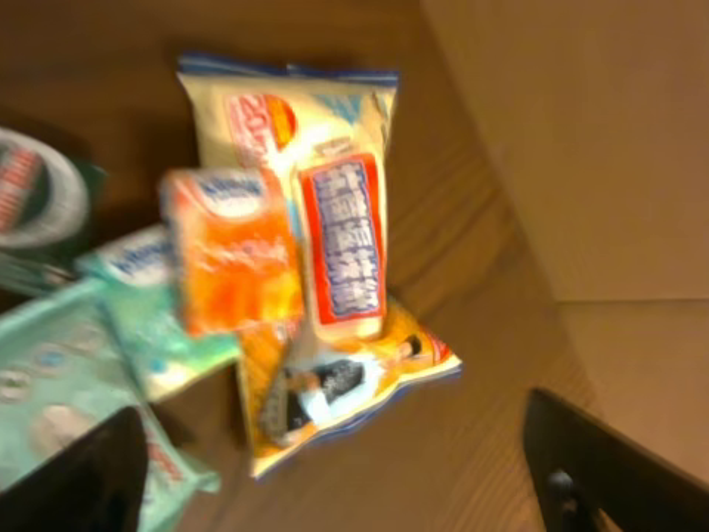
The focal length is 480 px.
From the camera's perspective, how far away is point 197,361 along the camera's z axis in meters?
0.225

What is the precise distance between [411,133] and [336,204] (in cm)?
15.3

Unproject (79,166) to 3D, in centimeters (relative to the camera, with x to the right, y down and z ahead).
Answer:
(-12.8, -4.6, 21.2)

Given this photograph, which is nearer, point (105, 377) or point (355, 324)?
point (105, 377)

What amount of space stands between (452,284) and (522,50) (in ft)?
0.593

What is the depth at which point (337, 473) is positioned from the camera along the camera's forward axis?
11.65 inches

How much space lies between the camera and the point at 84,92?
23.4cm

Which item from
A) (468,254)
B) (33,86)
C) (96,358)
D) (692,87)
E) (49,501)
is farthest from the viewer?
(468,254)

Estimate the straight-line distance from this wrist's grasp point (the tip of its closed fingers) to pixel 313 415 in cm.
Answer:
14.7

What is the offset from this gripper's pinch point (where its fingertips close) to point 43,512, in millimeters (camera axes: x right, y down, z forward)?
(-34, -2, -35)

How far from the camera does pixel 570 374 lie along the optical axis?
45.5 centimetres

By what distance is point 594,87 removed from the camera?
0.341 m

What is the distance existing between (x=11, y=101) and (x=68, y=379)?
135mm

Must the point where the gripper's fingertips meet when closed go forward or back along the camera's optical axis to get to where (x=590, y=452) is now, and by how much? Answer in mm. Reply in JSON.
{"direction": "back", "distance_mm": 22}

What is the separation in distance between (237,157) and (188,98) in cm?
6.0

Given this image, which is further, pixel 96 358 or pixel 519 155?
pixel 519 155

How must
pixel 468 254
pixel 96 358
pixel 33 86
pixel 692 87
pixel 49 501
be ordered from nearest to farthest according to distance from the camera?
1. pixel 49 501
2. pixel 96 358
3. pixel 33 86
4. pixel 692 87
5. pixel 468 254

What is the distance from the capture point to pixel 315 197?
9.52 inches

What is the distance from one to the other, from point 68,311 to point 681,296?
41.0cm

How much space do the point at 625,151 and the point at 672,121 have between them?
1.31 inches

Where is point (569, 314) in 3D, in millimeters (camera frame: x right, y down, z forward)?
(195, 44, 451)

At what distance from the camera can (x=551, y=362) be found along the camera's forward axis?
1.446ft

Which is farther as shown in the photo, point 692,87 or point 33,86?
point 692,87

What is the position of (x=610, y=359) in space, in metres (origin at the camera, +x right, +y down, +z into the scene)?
(0.229, 0.084, 0.445)

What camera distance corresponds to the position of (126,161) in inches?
9.54

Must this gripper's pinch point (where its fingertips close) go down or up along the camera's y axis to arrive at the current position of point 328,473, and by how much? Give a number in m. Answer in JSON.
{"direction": "down", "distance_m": 0.092}

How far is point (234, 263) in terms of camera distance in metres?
0.212
